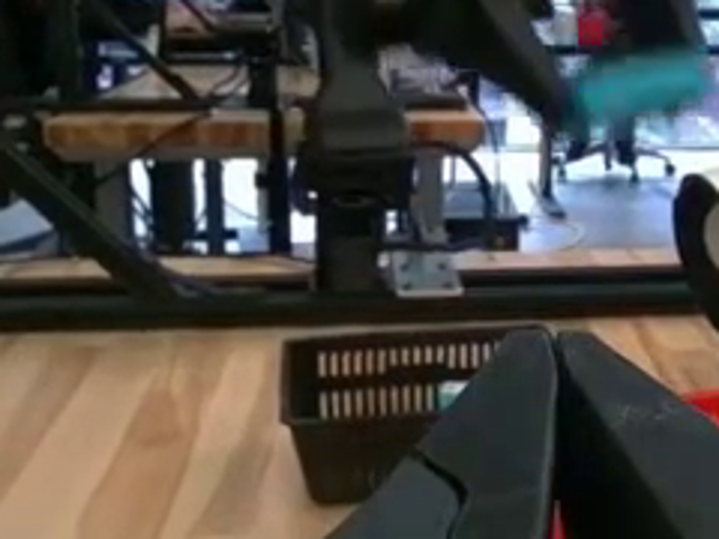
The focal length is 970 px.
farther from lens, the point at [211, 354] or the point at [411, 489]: The point at [211, 354]
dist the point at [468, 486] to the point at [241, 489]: 47 cm
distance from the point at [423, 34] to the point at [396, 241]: 43 cm
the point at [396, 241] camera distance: 81 cm
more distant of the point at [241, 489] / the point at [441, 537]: The point at [241, 489]
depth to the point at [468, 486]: 7 cm
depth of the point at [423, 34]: 39 cm
